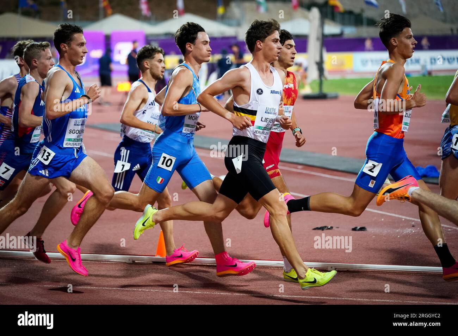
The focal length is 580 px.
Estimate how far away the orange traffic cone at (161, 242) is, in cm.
674.2
